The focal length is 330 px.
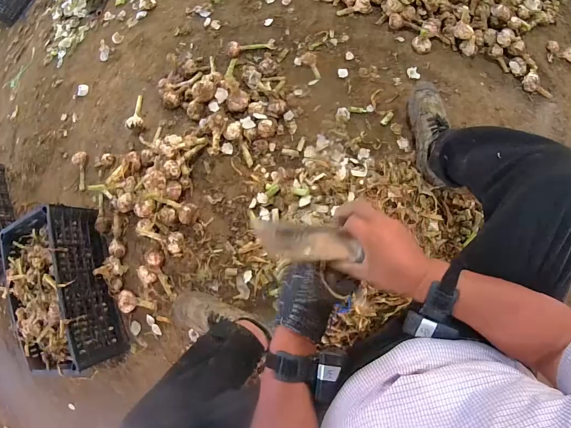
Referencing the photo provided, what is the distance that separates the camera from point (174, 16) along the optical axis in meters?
0.871

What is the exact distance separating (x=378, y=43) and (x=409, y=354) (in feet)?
2.485

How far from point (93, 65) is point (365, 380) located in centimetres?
117.1

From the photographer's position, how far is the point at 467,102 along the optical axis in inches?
28.46

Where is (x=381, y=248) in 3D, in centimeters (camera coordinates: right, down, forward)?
(11.1, 3.9, 37.2)

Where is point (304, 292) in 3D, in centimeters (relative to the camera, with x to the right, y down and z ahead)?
(2.3, 9.7, 40.3)

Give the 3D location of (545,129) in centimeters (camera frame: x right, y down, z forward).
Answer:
(63.8, -22.5, 62.6)

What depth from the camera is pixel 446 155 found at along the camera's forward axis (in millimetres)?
587

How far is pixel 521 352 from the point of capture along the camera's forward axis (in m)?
0.288

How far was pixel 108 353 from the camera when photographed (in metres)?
0.750

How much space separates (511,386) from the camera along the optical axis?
0.747 ft

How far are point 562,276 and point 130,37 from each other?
1.225 meters

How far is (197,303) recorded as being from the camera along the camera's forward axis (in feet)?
2.409

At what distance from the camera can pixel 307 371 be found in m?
0.377

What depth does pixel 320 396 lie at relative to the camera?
1.220 feet

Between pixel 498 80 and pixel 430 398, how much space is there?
80.4cm

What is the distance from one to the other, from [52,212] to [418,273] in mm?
818

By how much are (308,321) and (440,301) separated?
16.6 centimetres
